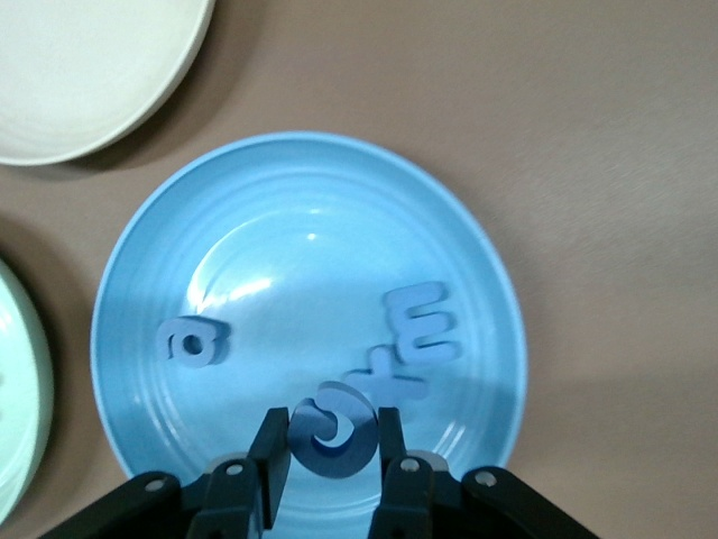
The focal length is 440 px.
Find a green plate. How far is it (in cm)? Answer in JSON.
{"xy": [26, 371], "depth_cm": 23.8}
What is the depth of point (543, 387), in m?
0.197
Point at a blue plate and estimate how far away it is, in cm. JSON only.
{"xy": [281, 238], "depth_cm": 21.3}
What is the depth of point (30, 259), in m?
0.246
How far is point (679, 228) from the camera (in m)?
0.185
